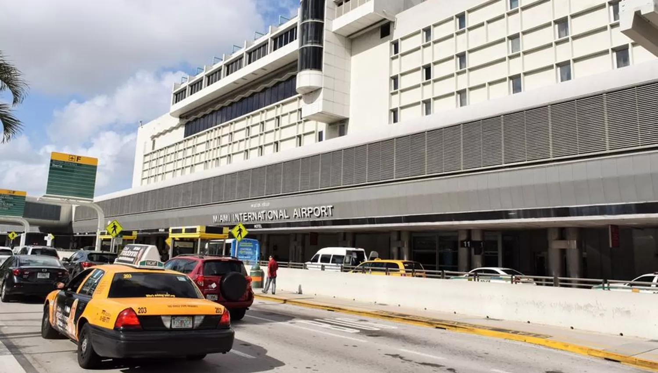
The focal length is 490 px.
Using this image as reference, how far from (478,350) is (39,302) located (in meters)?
13.9

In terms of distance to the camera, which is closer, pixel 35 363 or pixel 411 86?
pixel 35 363

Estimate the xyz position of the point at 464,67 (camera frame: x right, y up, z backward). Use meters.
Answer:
(9.43, 8.27, -33.91)

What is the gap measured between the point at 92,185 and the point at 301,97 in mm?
21462

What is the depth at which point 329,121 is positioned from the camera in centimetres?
4281

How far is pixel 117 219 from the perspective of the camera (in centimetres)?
7212

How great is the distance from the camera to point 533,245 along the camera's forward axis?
104 ft

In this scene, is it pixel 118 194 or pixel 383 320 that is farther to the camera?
pixel 118 194

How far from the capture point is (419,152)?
29.7 metres

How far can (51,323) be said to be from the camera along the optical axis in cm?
930

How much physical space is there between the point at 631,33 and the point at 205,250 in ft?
110

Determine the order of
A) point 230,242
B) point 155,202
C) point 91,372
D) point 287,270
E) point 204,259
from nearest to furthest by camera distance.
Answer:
point 91,372
point 204,259
point 287,270
point 230,242
point 155,202

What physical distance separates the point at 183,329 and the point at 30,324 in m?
6.77

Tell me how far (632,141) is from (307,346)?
58.0 feet

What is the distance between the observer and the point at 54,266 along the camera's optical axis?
1585 centimetres

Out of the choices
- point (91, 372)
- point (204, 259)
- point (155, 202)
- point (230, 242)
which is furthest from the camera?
point (155, 202)

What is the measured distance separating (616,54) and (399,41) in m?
16.1

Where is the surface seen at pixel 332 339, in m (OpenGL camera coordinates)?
(0.09, -3.54, -11.29)

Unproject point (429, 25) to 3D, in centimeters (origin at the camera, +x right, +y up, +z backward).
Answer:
(747, 1196, -3622)

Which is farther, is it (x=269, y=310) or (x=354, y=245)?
(x=354, y=245)

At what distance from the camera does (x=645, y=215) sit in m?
20.5

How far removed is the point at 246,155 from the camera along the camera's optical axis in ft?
180

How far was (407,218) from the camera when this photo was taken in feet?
100.0
